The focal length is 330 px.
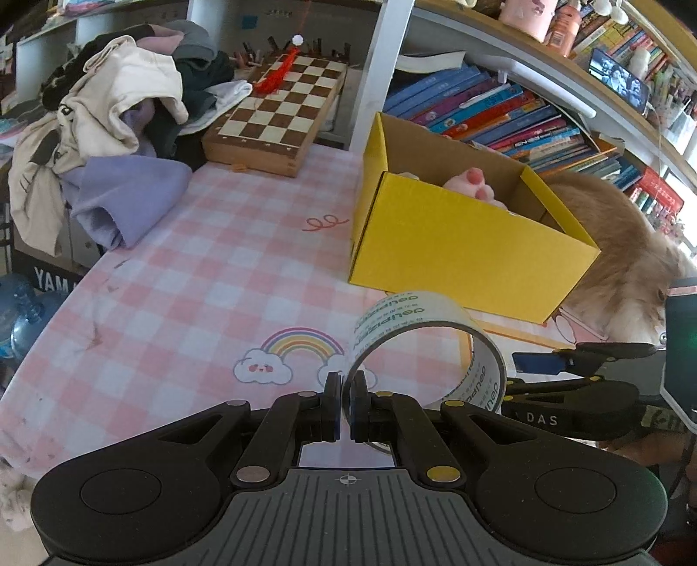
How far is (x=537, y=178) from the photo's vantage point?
0.376 metres

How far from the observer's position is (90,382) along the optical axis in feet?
0.586

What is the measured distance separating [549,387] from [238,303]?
243 millimetres

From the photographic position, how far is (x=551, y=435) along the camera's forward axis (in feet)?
0.218

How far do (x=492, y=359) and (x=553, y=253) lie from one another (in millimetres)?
192

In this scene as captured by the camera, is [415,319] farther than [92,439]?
No

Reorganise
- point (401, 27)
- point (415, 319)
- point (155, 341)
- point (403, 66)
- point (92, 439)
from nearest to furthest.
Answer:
point (415, 319)
point (92, 439)
point (155, 341)
point (401, 27)
point (403, 66)

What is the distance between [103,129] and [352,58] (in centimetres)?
56.9

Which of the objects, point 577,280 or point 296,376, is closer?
point 296,376

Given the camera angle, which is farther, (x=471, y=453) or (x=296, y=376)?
(x=296, y=376)

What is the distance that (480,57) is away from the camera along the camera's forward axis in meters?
0.440

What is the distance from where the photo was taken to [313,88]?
1.459ft

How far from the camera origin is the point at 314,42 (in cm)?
52.5

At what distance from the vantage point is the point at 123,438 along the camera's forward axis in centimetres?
16.3

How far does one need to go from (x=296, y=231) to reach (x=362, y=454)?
9.47 inches

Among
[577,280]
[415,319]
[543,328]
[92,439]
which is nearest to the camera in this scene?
[415,319]

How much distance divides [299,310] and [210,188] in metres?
0.227

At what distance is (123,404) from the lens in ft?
0.584

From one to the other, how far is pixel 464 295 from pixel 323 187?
0.245 m

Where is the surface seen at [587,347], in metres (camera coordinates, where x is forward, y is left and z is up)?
(0.216, -0.198, -0.039)

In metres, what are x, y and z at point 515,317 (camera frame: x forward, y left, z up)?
(0.330, -0.185, -0.019)

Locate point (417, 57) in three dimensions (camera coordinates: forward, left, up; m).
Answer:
(0.446, -0.120, 0.428)

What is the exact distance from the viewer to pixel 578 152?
529mm
